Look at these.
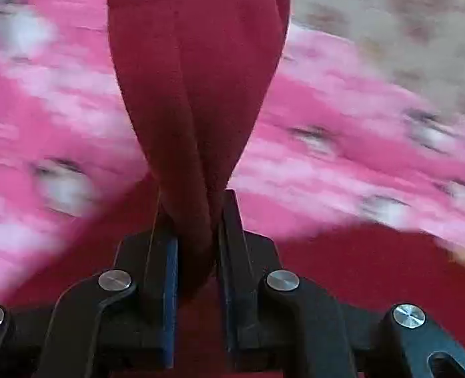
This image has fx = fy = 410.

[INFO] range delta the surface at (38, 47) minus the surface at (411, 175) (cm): -15.2
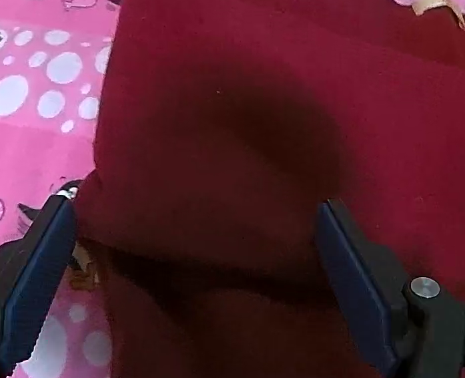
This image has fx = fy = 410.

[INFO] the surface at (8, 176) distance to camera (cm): 15.2
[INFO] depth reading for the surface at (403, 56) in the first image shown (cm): 37.8
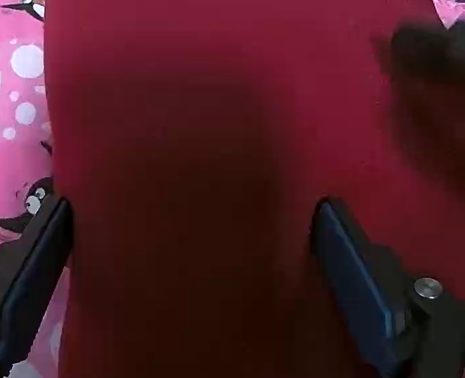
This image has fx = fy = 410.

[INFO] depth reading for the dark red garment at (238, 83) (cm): 12.9
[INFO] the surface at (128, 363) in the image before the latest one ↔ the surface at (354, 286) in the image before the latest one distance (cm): 7.4
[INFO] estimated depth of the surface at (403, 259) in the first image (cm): 33.7
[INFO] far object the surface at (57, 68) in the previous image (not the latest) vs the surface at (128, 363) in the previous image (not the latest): surface at (57, 68) in the previous image (not the latest)
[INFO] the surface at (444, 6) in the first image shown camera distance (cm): 35.8
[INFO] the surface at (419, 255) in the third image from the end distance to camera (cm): 34.9
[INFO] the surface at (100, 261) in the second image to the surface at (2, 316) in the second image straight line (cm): 6.2
